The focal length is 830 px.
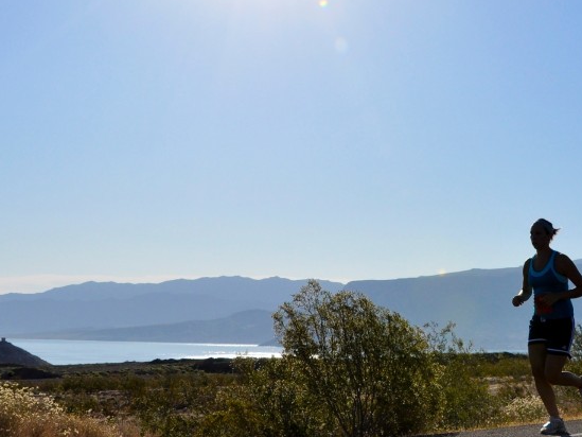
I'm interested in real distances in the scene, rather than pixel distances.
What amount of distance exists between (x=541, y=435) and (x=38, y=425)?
4786 mm

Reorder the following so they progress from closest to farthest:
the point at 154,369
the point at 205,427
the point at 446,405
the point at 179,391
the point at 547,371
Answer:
1. the point at 547,371
2. the point at 446,405
3. the point at 205,427
4. the point at 179,391
5. the point at 154,369

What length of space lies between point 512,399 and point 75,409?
1128 cm

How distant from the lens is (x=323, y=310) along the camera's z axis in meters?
10.7

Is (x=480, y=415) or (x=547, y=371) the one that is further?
(x=480, y=415)

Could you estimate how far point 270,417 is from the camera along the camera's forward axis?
38.0 ft

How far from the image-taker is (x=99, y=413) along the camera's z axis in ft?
97.6

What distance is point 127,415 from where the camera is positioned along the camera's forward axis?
28.9 meters

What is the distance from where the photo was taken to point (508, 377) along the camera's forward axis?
30.7 meters

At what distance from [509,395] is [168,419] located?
8.34 meters

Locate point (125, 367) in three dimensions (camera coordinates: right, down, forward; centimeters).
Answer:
(-1485, 1361, 7961)

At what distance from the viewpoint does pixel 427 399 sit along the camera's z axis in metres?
10.6

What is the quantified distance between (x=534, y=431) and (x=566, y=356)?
0.80 m

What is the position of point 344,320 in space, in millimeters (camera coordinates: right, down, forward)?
(697, 1307, 10646)

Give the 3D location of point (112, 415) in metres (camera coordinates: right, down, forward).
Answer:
(-5.49, 6.17, 27.47)

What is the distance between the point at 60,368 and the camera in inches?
3105

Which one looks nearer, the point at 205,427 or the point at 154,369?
the point at 205,427

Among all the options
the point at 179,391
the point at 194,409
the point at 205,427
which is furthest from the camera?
the point at 179,391

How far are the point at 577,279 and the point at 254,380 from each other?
211 inches

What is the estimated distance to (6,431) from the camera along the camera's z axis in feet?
26.8

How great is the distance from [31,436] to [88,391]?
34.5 metres

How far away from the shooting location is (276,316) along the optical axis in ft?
34.1

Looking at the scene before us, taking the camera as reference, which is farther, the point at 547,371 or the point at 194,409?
the point at 194,409
